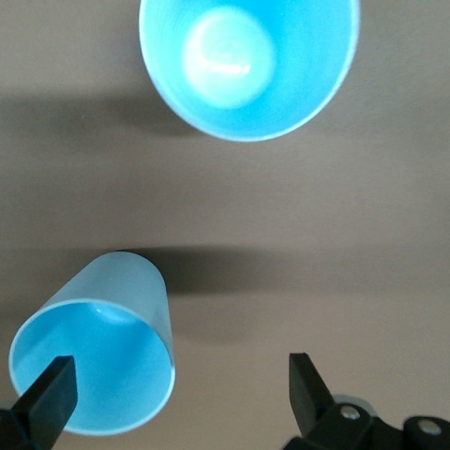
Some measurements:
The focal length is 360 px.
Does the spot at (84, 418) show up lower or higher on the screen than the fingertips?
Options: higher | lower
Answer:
lower
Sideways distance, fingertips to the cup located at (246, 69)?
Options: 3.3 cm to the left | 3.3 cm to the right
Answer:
3.3 cm to the right
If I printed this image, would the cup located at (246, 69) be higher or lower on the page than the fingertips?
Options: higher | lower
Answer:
higher
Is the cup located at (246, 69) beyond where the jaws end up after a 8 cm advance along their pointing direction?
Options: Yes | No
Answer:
No
